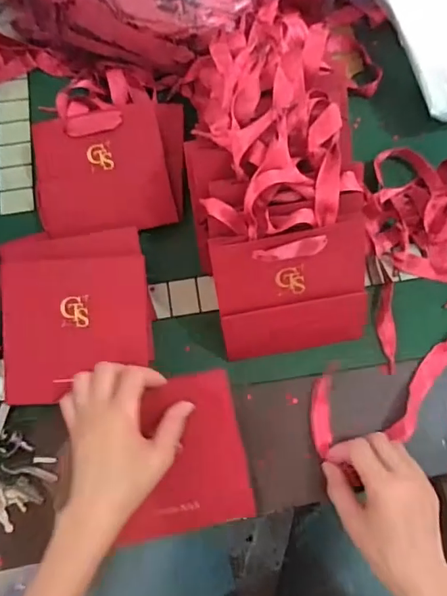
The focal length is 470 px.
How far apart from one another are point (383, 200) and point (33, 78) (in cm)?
44.8

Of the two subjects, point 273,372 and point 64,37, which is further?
point 64,37

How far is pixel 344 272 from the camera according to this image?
1.432ft

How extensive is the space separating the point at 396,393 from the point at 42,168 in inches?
17.60

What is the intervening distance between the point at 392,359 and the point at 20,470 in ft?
1.247

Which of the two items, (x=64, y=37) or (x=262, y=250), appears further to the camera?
(x=64, y=37)

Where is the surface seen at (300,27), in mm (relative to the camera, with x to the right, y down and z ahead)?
(79, -275, 484)

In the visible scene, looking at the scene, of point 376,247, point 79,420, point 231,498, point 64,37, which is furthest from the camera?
point 64,37

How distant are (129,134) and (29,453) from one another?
346 mm

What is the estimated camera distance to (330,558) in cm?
52.8

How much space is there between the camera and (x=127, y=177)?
20.32 inches

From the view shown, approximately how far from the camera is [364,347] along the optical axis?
0.480 m

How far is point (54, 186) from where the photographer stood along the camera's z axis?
0.521 meters

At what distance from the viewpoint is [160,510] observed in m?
0.441

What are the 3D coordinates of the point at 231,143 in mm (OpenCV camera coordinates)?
(7, -137, 421)

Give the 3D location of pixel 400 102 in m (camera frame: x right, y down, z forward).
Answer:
(0.219, -0.242, 0.587)

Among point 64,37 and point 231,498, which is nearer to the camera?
point 231,498

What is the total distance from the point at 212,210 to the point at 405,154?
0.258 m

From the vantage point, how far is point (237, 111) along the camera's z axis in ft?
1.431

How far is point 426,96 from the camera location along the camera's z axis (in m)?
0.514

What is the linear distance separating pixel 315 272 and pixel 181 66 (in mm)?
299

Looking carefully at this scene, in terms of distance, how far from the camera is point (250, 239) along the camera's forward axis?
408 mm

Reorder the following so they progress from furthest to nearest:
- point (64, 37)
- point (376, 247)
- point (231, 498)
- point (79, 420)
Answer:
point (64, 37) > point (376, 247) > point (231, 498) > point (79, 420)
